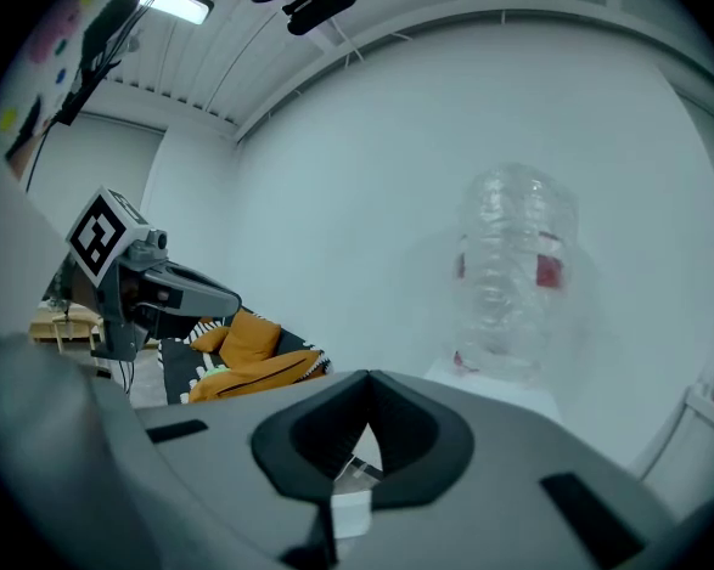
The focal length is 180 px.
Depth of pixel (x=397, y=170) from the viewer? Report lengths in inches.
roughly 26.7 in

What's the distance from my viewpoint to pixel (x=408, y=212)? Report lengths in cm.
roughly 64.9 cm

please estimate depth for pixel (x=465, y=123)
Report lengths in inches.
roughly 19.8 in

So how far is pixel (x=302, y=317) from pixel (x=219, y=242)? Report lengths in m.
roughly 1.701 m

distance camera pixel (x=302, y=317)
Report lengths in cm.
roughly 97.5 cm

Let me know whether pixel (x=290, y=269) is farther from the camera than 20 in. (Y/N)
Y

